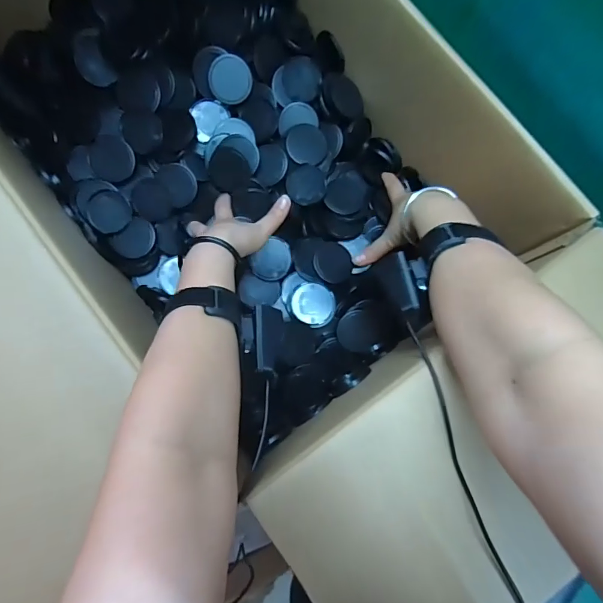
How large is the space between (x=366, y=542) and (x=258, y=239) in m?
0.297

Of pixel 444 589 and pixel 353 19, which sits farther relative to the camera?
pixel 353 19

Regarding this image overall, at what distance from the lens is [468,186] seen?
47.8cm

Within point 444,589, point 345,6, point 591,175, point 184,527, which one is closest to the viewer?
point 184,527

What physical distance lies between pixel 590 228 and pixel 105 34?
555 millimetres

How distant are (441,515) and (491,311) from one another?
0.528ft

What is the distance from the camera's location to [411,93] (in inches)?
18.06

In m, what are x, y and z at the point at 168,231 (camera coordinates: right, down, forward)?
(-0.165, -0.085, 0.507)

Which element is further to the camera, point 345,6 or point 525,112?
point 525,112

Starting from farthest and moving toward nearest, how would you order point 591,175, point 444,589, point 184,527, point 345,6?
point 591,175
point 345,6
point 444,589
point 184,527

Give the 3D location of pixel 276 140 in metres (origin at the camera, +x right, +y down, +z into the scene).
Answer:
(-0.031, -0.200, 0.520)

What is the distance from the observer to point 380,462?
0.310 metres

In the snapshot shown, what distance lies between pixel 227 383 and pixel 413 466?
15.6 cm

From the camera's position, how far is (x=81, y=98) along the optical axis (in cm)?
48.6

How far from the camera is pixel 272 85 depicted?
0.508 meters

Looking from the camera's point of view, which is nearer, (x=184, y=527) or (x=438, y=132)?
(x=184, y=527)

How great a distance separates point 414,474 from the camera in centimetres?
30.7

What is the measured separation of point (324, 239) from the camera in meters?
0.514

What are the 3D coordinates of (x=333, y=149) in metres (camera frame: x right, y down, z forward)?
(0.041, -0.191, 0.526)

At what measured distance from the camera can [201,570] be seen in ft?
0.631

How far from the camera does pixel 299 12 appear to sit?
52.6 centimetres

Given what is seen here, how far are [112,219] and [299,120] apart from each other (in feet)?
0.854

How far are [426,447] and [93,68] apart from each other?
0.542 metres
